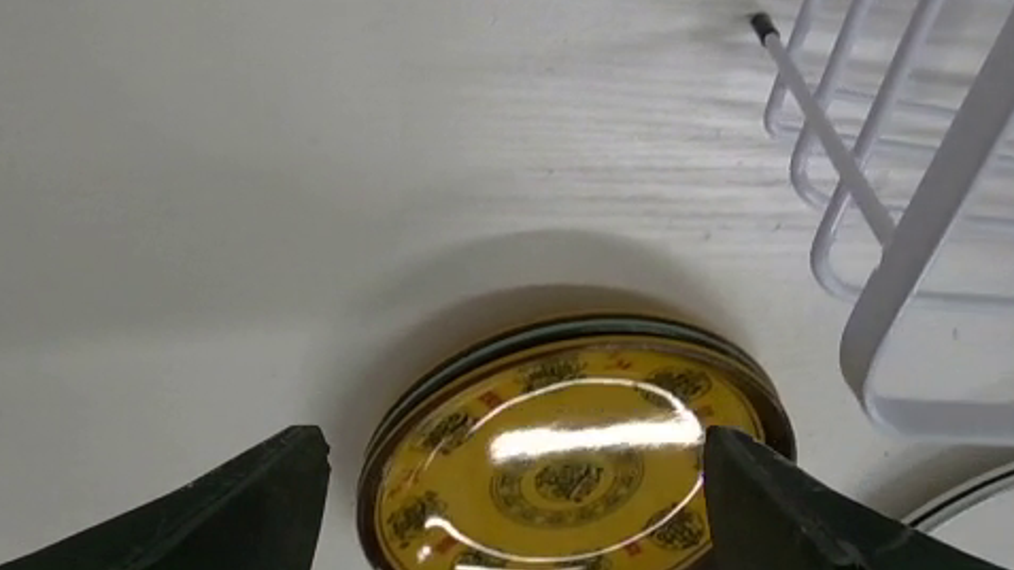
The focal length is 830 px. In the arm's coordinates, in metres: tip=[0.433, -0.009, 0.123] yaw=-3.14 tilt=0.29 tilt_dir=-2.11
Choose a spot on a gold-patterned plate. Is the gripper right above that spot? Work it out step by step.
Gold-patterned plate: pixel (528, 498)
Going straight down, the gripper lands at: (462, 183)
Offset right in the image ≈ 0.015 m
Offset up in the image ≈ -0.119 m
Image right, in the arm's axes = (cos(yaw), sin(yaw)) = (cos(-3.14), sin(-3.14)) = (-1.000, -0.002)
Image up, in the arm's axes = (-sin(yaw), cos(yaw)) = (0.002, -1.000)
Move = offset right × image right + offset up × image up = 0.015 × (-1.000, -0.002) + (-0.119) × (0.002, -1.000) = (-0.015, 0.119) m
Target = tip + move = (0.433, -0.009) + (-0.015, 0.119) = (0.418, 0.110) m
Length of the move = √((-0.015)² + 0.119²) = 0.120 m
Lined up (within 0.02 m)? 0.120 ≥ 0.02, so no
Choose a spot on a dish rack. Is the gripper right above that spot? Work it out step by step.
Dish rack: pixel (976, 111)
Going straight down, the gripper lands at: (462, 183)
Offset right in the image ≈ 0.073 m
Offset up in the image ≈ 0.056 m
Image right, in the arm's axes = (cos(yaw), sin(yaw)) = (cos(-3.14), sin(-3.14)) = (-1.000, -0.002)
Image up, in the arm's axes = (-sin(yaw), cos(yaw)) = (0.002, -1.000)
Move = offset right × image right + offset up × image up = 0.073 × (-1.000, -0.002) + 0.056 × (0.002, -1.000) = (-0.073, -0.056) m
Target = tip + move = (0.433, -0.009) + (-0.073, -0.056) = (0.360, -0.065) m
Length of the move = √((-0.073)² + (-0.056)²) = 0.092 m
Lined up (within 0.02 m)? 0.092 ≥ 0.02, so no
